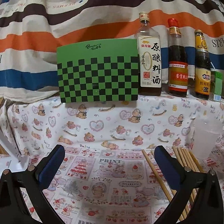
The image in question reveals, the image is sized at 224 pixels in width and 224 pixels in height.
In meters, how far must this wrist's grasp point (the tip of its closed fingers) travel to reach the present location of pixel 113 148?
0.17

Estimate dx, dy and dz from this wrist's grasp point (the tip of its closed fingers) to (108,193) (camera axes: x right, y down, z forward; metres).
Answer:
(-0.001, 0.110, 0.022)

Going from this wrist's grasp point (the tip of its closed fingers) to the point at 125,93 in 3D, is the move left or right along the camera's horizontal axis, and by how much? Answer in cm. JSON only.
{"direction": "right", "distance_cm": 3.1}

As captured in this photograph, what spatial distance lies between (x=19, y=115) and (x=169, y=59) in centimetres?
52.8

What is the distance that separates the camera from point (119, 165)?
0.23 m

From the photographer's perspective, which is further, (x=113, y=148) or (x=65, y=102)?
(x=113, y=148)

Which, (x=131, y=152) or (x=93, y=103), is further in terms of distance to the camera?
(x=131, y=152)

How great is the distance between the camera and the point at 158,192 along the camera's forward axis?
0.14m

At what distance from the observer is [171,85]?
27.2 cm

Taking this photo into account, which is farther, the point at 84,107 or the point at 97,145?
the point at 97,145

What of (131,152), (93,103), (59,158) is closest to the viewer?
(59,158)

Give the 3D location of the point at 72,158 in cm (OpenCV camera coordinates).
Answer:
(-10.4, 12.1, 24.7)

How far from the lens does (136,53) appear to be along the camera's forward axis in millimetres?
184

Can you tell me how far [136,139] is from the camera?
0.902ft

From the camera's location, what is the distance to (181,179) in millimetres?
52

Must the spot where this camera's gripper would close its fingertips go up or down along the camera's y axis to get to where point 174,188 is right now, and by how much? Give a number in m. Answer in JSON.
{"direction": "down", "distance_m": 0.019}

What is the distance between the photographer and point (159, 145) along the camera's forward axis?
0.914ft

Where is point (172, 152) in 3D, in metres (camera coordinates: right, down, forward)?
(0.174, 0.113, 0.252)

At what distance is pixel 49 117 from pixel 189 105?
39.4cm

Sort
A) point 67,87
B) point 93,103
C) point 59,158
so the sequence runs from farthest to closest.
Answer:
point 93,103
point 67,87
point 59,158

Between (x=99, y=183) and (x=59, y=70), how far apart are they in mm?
253

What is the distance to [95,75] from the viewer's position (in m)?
0.20

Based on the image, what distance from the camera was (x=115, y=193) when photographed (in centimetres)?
15.1

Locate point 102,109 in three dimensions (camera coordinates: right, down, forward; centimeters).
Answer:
(-2.3, -0.6, 24.9)

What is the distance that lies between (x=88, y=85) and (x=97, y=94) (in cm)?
2.7

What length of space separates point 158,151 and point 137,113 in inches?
6.36

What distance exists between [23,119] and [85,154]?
25.5 centimetres
